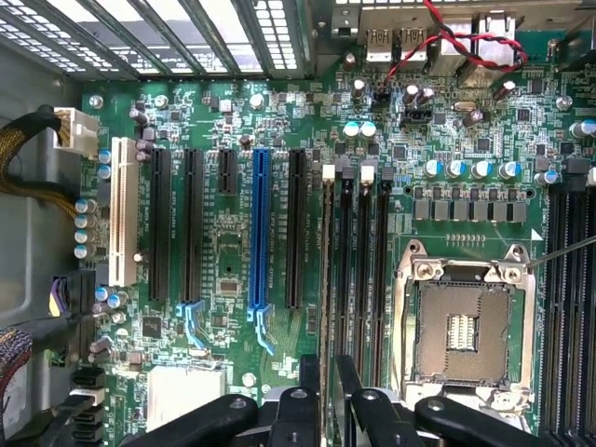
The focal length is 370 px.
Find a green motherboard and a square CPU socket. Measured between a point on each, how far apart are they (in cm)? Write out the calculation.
Green motherboard: at (223, 279), depth ≈ 22.0 cm
Square CPU socket: at (464, 331), depth ≈ 20.6 cm
Offset across the image ≈ 14.1 cm
Depth offset = 22.0 − 20.6 = 1.4 cm
Straight-line distance = √(offset across the image² + depth offset²) = √(14.1² + 1.4²) = 14.2 cm
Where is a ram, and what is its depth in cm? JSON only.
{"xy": [327, 279], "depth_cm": 21.1}
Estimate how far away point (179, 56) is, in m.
0.190
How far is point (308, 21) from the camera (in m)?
0.163
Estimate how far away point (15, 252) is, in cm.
19.1
